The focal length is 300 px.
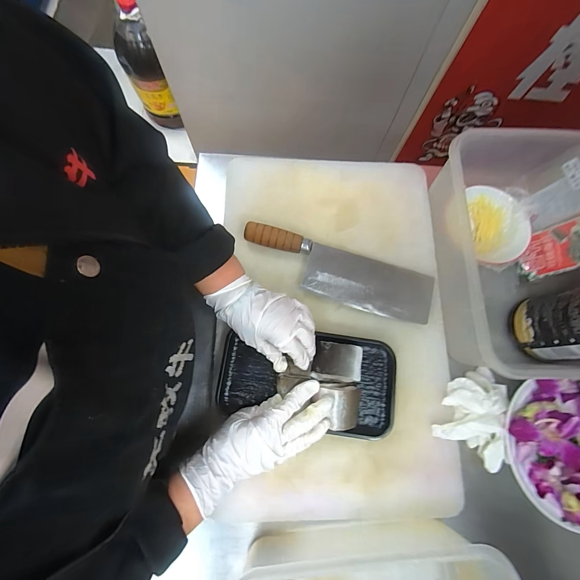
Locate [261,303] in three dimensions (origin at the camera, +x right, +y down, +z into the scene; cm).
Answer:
(-3.7, 1.7, 38.1)

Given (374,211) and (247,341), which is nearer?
(247,341)

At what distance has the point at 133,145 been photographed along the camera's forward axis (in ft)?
0.898

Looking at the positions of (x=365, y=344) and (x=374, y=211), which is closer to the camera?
(x=365, y=344)

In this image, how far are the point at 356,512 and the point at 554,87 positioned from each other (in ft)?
4.225

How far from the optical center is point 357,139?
3.912 feet

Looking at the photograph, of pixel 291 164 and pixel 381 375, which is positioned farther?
pixel 291 164

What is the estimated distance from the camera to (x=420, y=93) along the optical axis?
1004 millimetres

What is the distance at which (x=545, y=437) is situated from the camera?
0.365 m

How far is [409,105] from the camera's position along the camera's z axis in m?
1.047

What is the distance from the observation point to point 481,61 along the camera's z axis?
2.902ft

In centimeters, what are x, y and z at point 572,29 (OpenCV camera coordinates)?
(73.4, -67.9, 77.1)

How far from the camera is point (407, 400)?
0.431m

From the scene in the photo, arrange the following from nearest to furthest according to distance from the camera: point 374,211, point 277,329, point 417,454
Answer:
point 277,329 → point 417,454 → point 374,211

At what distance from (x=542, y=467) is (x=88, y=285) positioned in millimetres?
537

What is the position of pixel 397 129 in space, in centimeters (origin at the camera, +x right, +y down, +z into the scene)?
(41.0, -61.3, 112.9)

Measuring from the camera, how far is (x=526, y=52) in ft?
2.765

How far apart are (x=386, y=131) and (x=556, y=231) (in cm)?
88.6

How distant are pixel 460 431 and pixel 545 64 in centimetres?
109.5

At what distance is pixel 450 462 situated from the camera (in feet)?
1.362

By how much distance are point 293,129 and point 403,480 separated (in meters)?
1.214

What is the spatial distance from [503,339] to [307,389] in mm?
345

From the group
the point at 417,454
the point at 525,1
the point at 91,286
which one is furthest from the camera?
the point at 525,1
